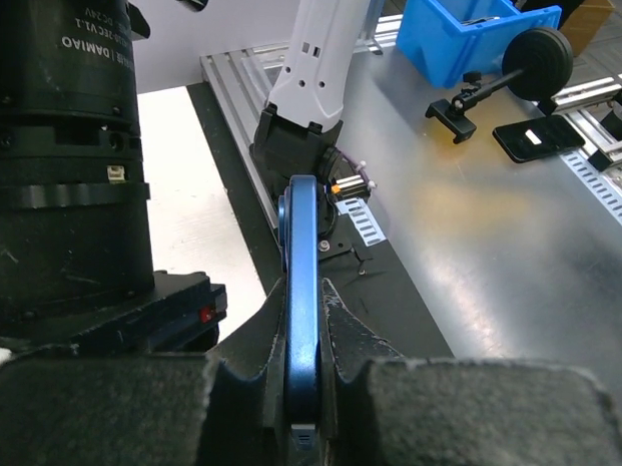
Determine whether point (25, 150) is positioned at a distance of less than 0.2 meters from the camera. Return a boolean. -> True
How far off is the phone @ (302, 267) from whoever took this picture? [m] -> 0.106
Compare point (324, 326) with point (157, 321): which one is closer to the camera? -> point (324, 326)
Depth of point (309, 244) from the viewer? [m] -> 0.111
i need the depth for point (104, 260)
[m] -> 0.117
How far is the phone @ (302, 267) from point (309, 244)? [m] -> 0.008
